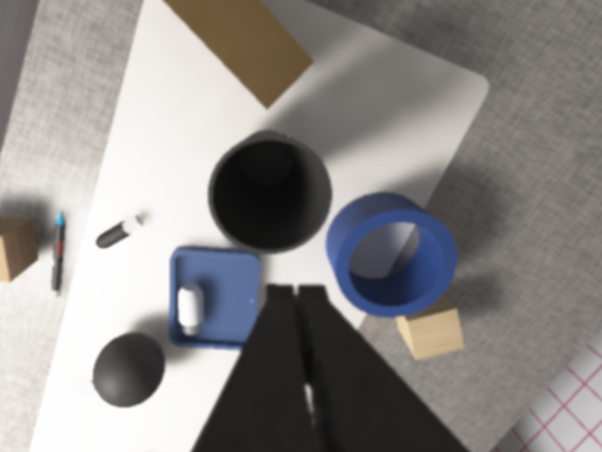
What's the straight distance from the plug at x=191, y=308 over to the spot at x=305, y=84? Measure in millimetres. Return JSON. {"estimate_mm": 222}
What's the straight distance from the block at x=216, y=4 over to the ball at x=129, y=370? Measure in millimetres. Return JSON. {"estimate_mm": 298}
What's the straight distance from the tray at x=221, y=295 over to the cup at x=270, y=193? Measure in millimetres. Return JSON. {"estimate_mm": 121}
